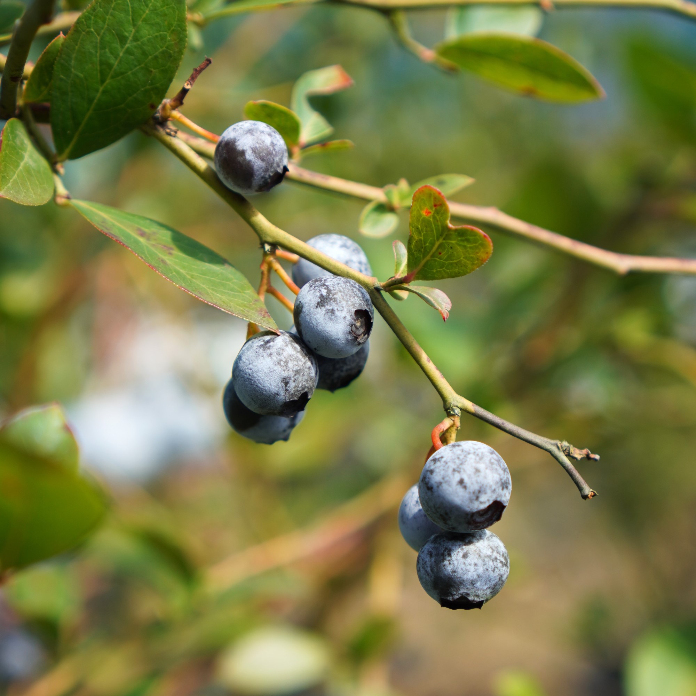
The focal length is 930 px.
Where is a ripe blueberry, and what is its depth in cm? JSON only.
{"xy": [463, 568], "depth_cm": 14.9}
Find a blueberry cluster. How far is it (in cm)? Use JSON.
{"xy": [303, 347], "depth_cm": 15.7}
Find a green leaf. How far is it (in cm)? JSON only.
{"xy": [180, 261], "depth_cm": 15.5}
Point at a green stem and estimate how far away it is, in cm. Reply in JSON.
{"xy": [378, 301], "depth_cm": 14.7}
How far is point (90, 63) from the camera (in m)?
0.163
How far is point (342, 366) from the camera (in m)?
0.166
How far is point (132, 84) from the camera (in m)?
0.163
